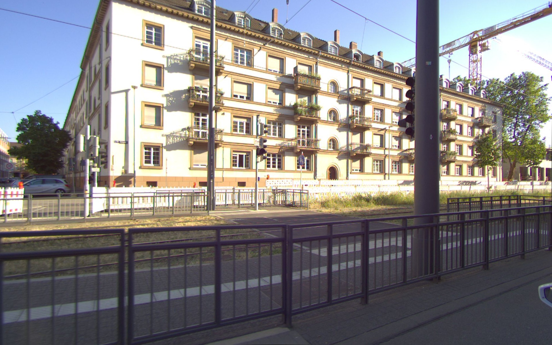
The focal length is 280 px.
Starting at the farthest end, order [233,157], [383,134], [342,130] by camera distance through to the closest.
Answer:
[383,134] > [342,130] > [233,157]

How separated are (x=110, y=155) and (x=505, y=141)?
69.1m

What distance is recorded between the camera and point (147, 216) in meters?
10.5

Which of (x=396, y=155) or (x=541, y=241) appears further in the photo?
(x=396, y=155)

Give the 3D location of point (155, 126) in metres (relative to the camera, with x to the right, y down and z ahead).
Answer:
(-9.98, -3.78, 23.14)

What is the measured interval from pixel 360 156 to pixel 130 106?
25501mm

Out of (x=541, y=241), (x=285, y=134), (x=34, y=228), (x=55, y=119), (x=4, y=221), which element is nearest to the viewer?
(x=541, y=241)

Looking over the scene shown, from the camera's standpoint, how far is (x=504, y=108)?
58.7 metres

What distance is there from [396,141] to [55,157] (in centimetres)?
4407

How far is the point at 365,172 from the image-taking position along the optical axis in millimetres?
35300

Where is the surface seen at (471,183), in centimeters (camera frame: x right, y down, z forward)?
(1843, 82, 2703)

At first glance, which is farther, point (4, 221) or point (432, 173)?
point (4, 221)

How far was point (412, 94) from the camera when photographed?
4303 millimetres

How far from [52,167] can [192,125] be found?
2192 cm

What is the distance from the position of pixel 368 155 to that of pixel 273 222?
94.6 ft

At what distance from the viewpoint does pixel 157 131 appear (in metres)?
23.2

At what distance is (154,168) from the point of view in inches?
910

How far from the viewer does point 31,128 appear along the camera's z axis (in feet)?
145

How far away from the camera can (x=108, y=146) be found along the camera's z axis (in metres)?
21.6

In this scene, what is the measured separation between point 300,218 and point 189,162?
1663cm

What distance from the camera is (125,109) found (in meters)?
22.0

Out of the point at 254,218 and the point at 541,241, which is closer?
the point at 541,241

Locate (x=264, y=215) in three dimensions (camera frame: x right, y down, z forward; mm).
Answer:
(-521, 1544, 11180)
